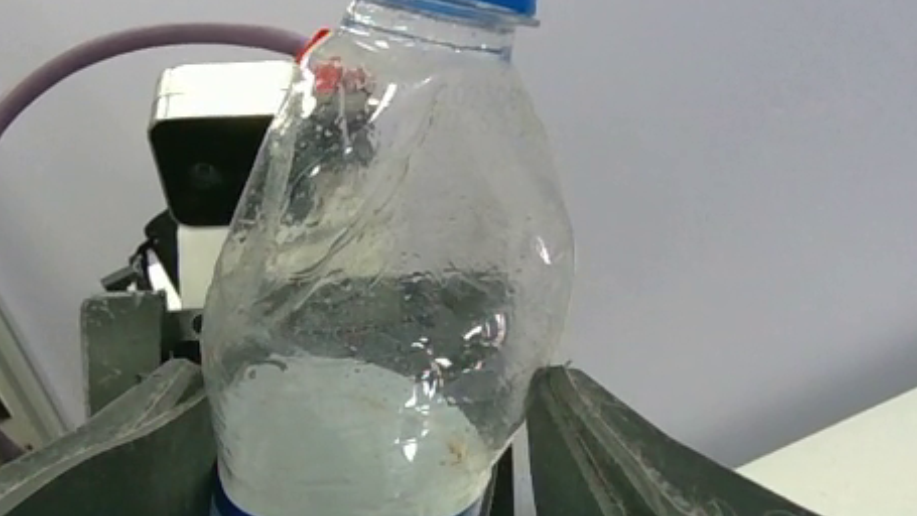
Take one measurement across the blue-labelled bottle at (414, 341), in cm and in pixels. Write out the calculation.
True size ≈ 4.9 cm
Edges: (217, 270), (528, 382)
Apparent size = √((528 - 217)² + (382 - 270)²) = 331 px
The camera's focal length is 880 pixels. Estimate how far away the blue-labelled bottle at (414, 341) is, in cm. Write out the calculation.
Distance = focal length · true size / apparent size = 880 · 4.9 / 331 = 13.0 cm
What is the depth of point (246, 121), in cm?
22.5
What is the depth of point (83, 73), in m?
0.74
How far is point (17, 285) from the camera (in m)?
0.78
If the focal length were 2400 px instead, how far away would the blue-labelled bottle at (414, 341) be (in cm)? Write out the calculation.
Distance = focal length · true size / apparent size = 2400 · 4.9 / 331 = 35.5 cm
